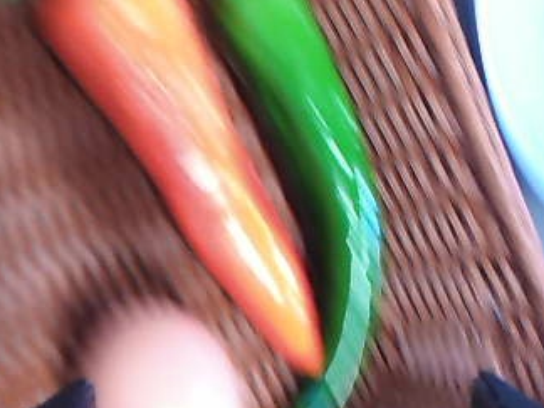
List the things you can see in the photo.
I can see a red-orange pepper-like item, a green pepper-like item, a brown woven surface, a blurry pale pink rounded object, part of a pale rounded object at the right edge, and dark gripper tips.

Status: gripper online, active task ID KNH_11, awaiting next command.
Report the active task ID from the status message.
KNH_11

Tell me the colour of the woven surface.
The woven surface is brown.

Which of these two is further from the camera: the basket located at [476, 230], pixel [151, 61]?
The basket located at [476, 230]

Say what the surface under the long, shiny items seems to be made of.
It seems to be made of woven wicker or a similar rattan-like material.

